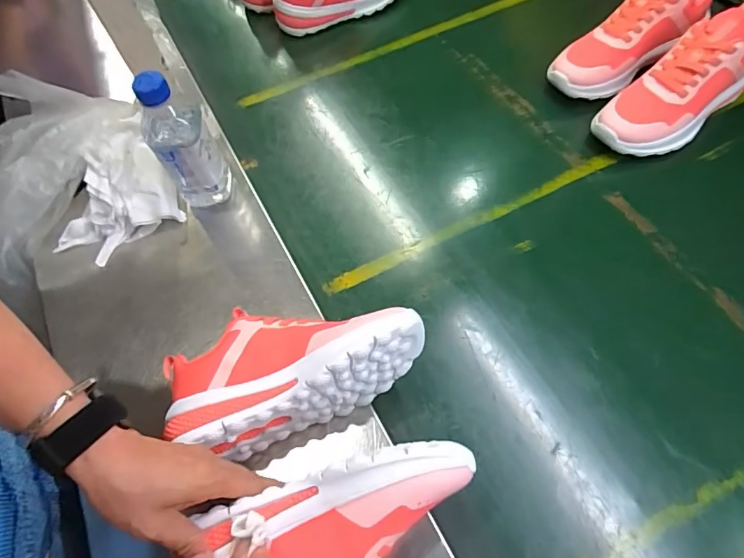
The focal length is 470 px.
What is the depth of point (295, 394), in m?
0.381
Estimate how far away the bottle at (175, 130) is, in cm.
52.8
